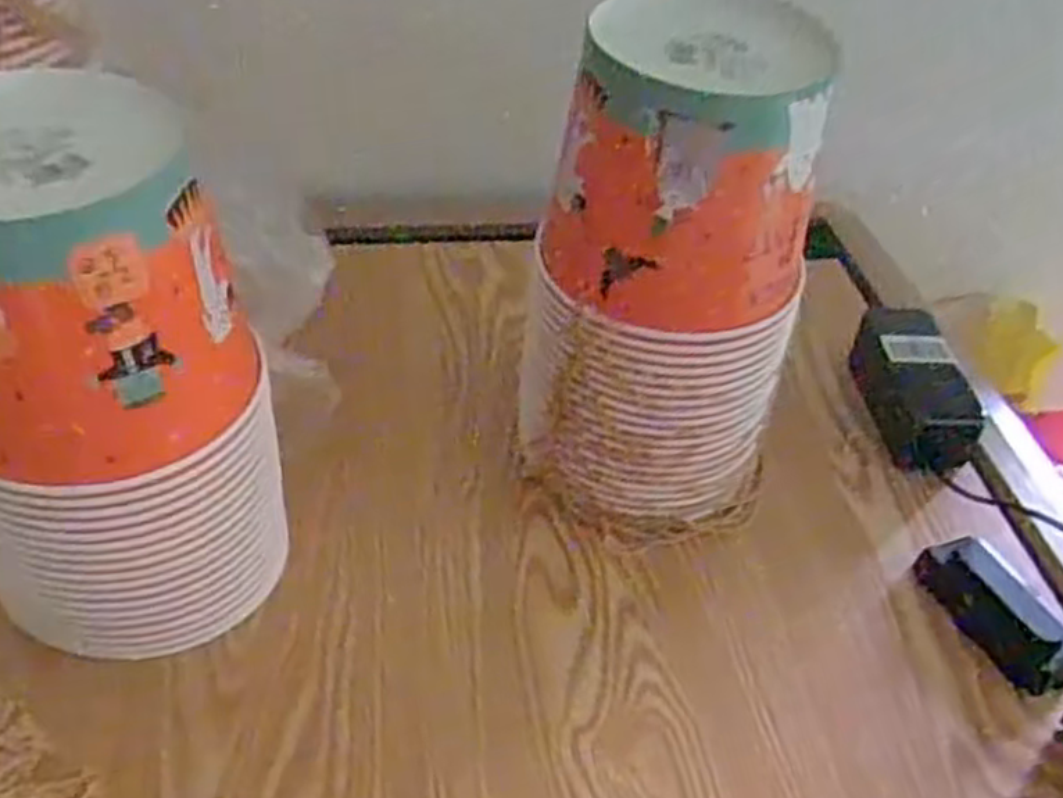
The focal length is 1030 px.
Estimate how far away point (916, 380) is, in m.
0.733
